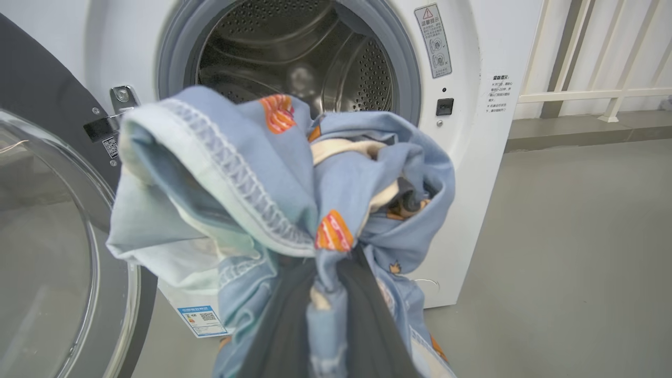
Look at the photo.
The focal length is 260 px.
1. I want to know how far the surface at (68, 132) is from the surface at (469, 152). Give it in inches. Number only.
16.8
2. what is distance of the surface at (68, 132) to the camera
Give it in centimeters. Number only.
20.3
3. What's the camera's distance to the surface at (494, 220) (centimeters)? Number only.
75.9
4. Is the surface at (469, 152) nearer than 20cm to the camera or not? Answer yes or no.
no
